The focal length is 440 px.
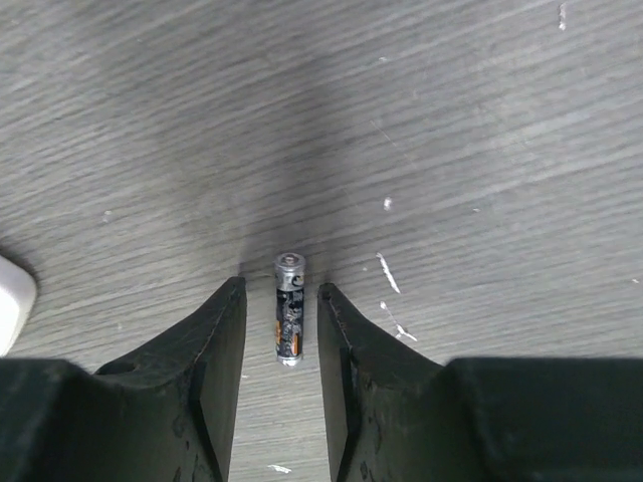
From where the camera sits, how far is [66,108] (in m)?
0.127

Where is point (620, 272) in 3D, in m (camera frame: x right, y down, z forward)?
(0.092, 0.010, 0.140)

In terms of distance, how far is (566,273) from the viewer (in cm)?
14.2

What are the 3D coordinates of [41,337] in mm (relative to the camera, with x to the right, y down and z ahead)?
(-117, 40, 171)

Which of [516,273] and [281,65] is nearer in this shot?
[281,65]

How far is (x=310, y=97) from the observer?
12.2cm

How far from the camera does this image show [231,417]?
10.7 centimetres

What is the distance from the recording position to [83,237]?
0.485ft

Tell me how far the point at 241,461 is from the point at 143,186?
135 mm

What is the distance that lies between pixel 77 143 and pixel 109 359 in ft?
0.301

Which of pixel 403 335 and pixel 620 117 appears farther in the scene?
pixel 403 335

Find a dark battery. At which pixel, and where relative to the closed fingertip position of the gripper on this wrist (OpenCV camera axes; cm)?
[290,310], offset (0.4, 0.6, -0.2)

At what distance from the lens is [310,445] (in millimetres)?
188

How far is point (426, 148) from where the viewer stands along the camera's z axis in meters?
0.127

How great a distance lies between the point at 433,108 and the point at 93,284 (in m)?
0.132

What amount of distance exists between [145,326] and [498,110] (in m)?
0.142

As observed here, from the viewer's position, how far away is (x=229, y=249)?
0.479ft

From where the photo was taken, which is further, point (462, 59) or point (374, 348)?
point (462, 59)
